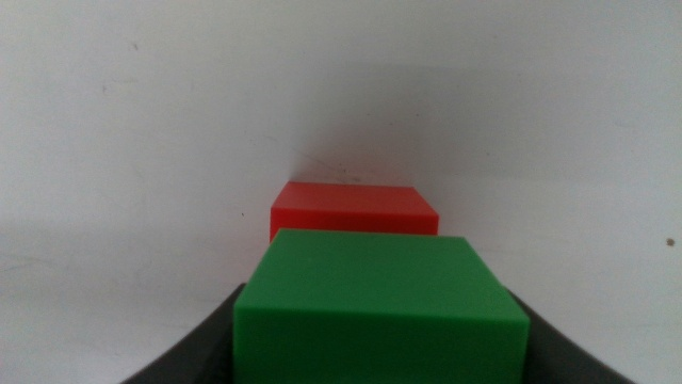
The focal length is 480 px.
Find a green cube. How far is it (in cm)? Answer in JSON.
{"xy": [379, 309], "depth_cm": 8.2}
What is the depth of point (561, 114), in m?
0.181
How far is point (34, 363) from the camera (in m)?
0.191
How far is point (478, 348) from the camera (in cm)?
8.4
